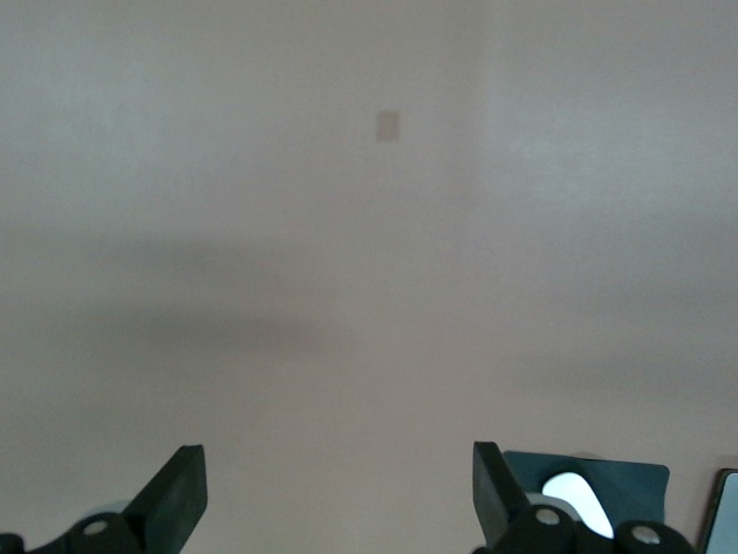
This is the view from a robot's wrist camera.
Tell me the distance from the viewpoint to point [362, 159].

Around 0.482 meters.

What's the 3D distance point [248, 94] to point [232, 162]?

About 0.072 meters apart.

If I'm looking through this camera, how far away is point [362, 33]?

Close to 0.460 meters.

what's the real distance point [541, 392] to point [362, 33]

Somewhere around 0.438 meters.

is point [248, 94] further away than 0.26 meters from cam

Yep.

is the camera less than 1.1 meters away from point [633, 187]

Yep.

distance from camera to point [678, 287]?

That's 0.496 meters.

